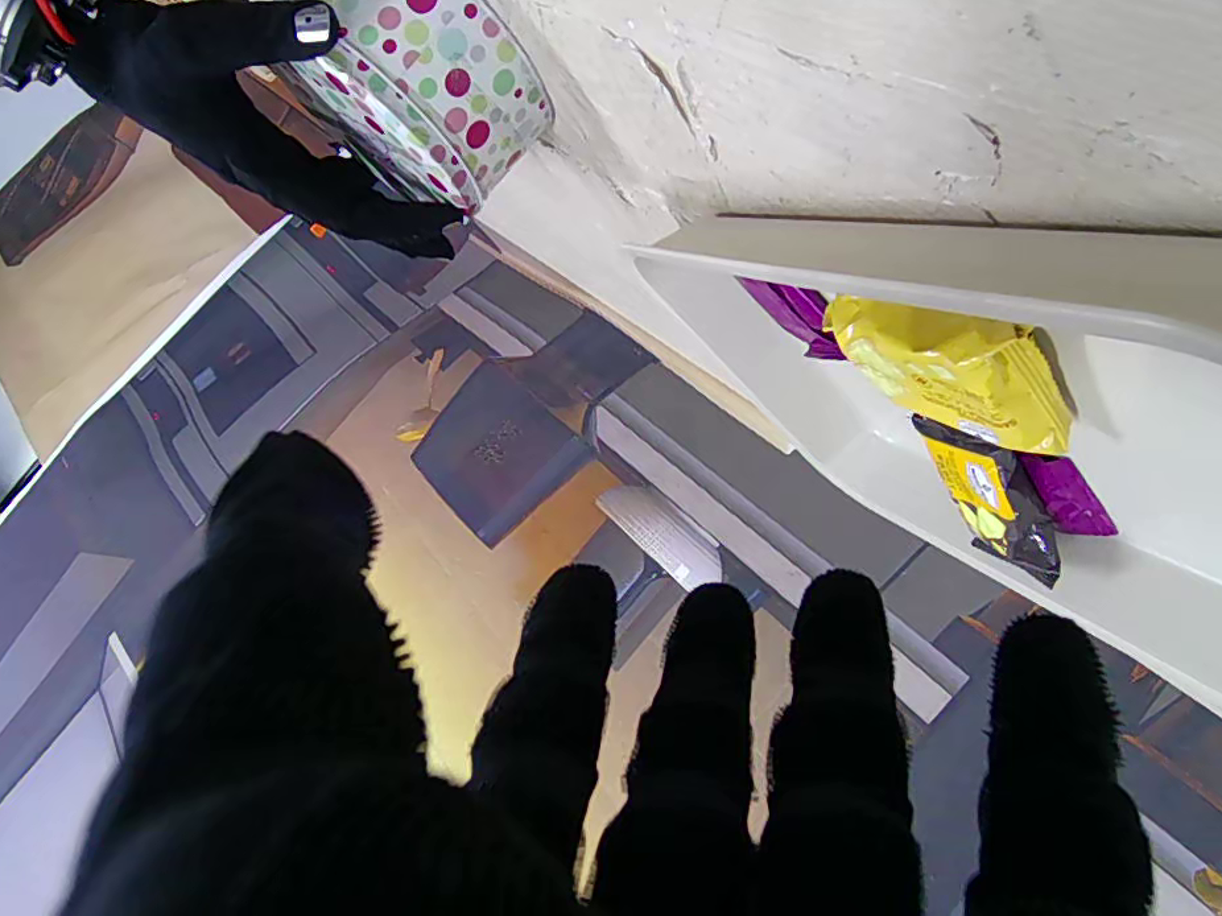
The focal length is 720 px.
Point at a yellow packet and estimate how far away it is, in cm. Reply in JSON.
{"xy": [958, 366], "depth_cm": 22.0}
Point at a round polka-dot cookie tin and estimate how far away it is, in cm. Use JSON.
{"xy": [425, 82], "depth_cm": 32.9}
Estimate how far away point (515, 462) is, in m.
0.715
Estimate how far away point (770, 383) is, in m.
0.412
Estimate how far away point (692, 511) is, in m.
0.611
